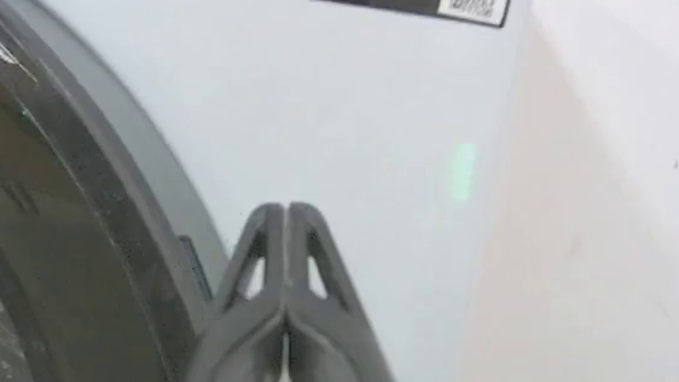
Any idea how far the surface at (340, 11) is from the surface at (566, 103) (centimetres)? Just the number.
51.6
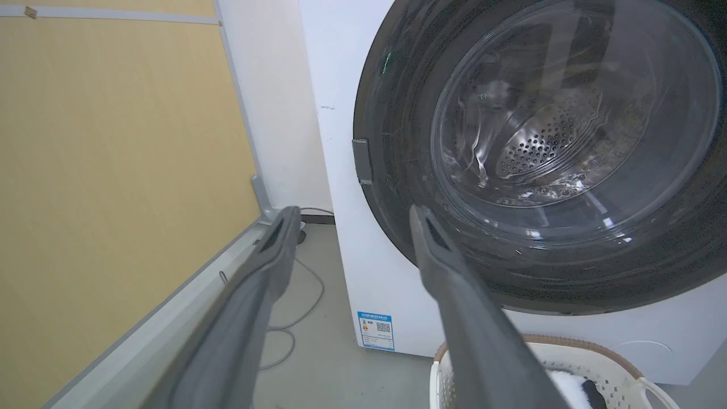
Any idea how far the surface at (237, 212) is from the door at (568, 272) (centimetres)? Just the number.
99.8
